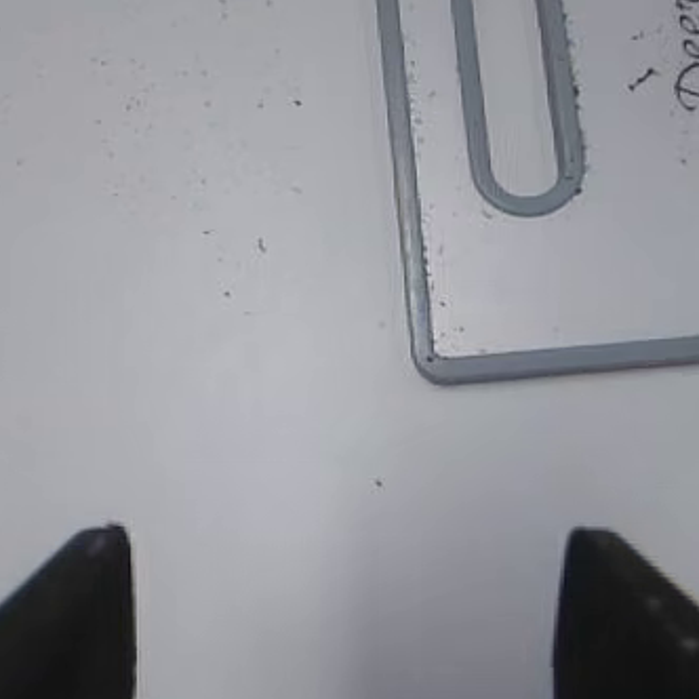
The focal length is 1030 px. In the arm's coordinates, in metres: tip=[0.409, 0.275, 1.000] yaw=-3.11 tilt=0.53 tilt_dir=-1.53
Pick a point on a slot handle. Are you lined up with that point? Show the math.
Slot handle: at (514, 70)
Where the gripper would land: (337, 549)
Offset right in the image: about 0.064 m
Offset up in the image: about 0.174 m
Image right, in the arm's axes = (cos(yaw), sin(yaw)) = (cos(-3.11), sin(-3.11)) = (-1.000, -0.032)
Image up, in the arm's axes = (-sin(yaw), cos(yaw)) = (0.032, -1.000)
Move = offset right * image right + offset up * image up = 0.064 * (-1.000, -0.032) + 0.174 * (0.032, -1.000) = (-0.058, -0.176) m
Target = tip + move = (0.409, 0.275) + (-0.058, -0.176) = (0.351, 0.099) m
Distance to move = sqrt((-0.058)^2 + (-0.176)^2) = 0.185 m
Lined up (within 0.02 m)? 0.185 >= 0.02, so no
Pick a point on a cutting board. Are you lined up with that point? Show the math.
Cutting board: at (636, 217)
Where the gripper would land: (337, 549)
Offset right in the image: about 0.104 m
Offset up in the image: about 0.117 m
Image right, in the arm's axes = (cos(yaw), sin(yaw)) = (cos(-3.11), sin(-3.11)) = (-1.000, -0.032)
Image up, in the arm's axes = (-sin(yaw), cos(yaw)) = (0.032, -1.000)
Move = offset right * image right + offset up * image up = 0.104 * (-1.000, -0.032) + 0.117 * (0.032, -1.000) = (-0.100, -0.120) m
Target = tip + move = (0.409, 0.275) + (-0.100, -0.120) = (0.309, 0.155) m
Distance to move = sqrt((-0.100)^2 + (-0.120)^2) = 0.156 m
Lined up (within 0.02 m)? 0.156 >= 0.02, so no
